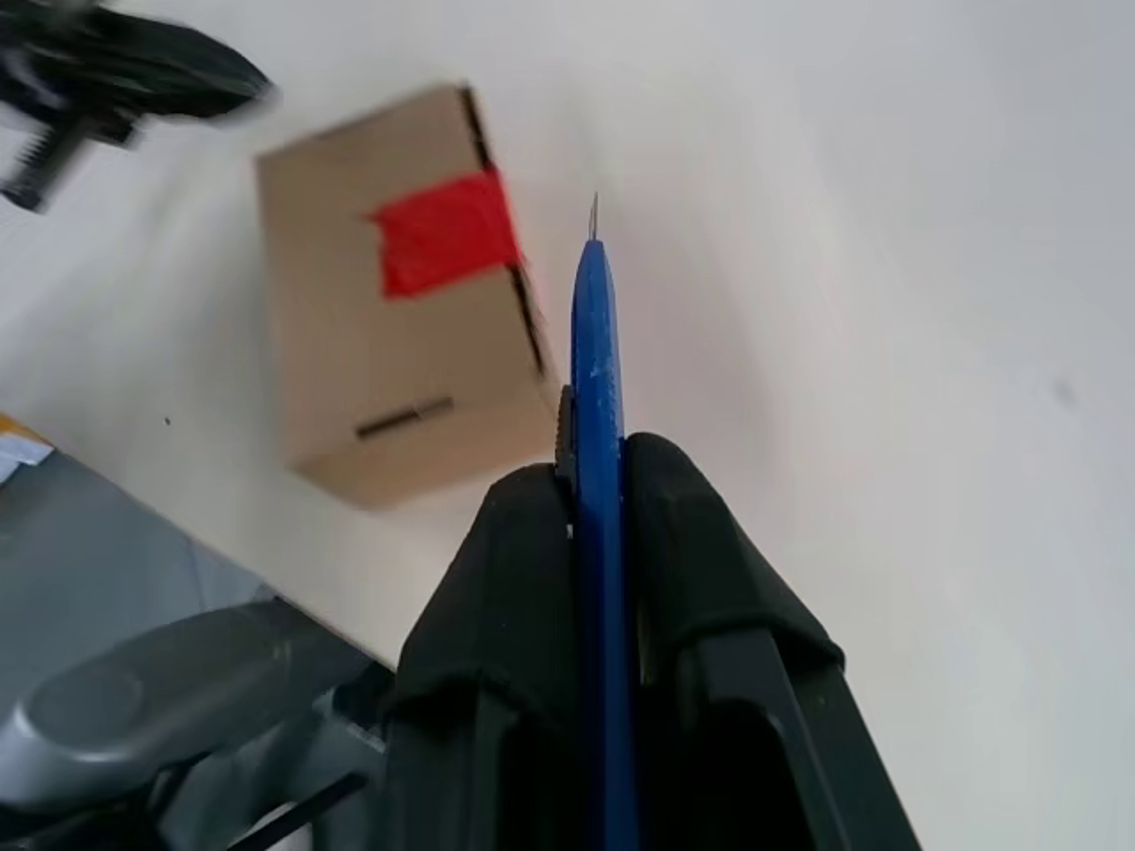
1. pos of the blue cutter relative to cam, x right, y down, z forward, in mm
(4, 4, 82)
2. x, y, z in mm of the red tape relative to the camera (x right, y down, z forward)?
(-39, -67, 253)
